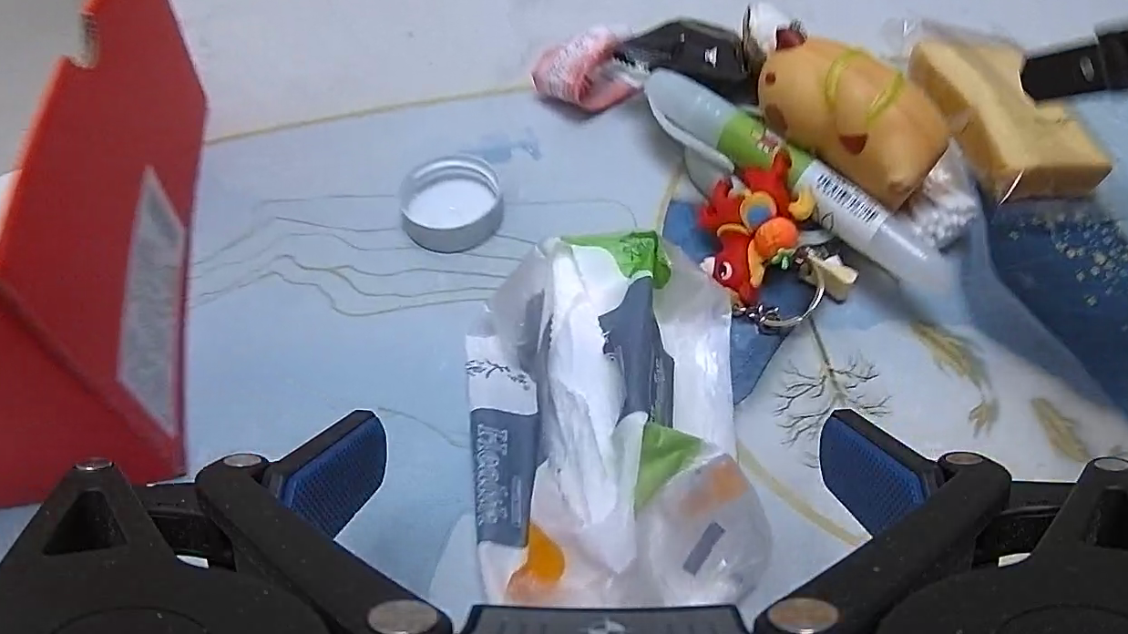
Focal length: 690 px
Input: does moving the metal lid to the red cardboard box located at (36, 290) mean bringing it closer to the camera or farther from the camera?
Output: closer
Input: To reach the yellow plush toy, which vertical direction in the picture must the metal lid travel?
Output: up
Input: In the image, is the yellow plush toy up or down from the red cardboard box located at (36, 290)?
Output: up
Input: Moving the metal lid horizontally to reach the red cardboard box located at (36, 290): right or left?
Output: left
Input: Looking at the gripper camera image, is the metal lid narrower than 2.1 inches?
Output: yep
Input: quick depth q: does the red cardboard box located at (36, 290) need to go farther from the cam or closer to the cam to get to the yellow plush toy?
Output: farther
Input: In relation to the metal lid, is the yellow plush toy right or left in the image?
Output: right
